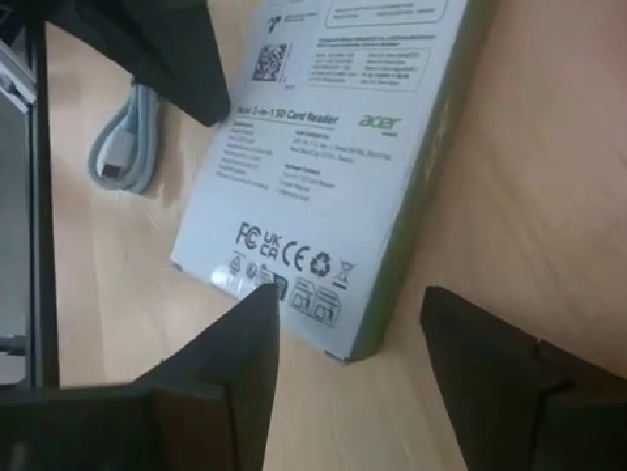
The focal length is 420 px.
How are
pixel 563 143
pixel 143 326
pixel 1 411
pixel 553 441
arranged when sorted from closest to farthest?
pixel 1 411, pixel 553 441, pixel 563 143, pixel 143 326

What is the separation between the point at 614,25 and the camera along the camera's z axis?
9.5cm

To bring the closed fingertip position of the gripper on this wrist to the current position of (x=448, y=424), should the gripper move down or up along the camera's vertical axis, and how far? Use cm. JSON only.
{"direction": "down", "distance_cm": 2.7}

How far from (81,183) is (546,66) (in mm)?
245

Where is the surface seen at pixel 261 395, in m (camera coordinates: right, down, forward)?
(-0.009, 0.029, 0.076)

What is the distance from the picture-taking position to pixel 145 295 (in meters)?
0.191

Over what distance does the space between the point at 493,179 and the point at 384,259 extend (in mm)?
34

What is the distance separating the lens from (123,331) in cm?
19.7

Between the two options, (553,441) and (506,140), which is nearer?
(553,441)

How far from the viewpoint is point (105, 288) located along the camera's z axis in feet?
0.704

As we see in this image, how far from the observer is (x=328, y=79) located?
12.6 centimetres

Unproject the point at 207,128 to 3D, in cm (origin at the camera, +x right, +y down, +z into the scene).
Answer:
(-4.6, -4.6, 18.6)

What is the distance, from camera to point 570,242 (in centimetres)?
9.3

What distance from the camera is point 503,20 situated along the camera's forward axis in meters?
0.112

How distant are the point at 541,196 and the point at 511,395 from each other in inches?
2.01

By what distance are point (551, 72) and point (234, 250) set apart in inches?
3.97

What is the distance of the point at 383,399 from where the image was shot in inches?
4.47

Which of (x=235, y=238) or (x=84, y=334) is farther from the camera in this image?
(x=84, y=334)

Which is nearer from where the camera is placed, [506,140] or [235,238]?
[506,140]

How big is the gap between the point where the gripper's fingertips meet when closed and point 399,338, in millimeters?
13

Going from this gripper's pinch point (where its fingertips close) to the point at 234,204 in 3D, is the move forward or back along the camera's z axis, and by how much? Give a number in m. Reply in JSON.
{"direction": "forward", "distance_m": 0.032}

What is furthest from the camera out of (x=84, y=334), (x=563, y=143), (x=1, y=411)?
(x=84, y=334)

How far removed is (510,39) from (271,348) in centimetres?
9.9

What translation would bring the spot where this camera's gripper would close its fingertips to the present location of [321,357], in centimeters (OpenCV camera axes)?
(-1.2, 1.8, 2.0)

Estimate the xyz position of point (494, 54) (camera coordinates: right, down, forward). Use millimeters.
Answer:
(49, -48, 112)

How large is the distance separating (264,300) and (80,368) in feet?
0.564

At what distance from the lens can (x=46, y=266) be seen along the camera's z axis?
0.260 m
